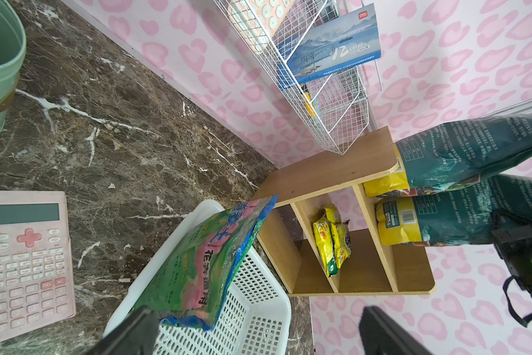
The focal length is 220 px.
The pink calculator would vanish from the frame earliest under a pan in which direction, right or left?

right

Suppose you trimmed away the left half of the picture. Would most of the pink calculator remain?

no

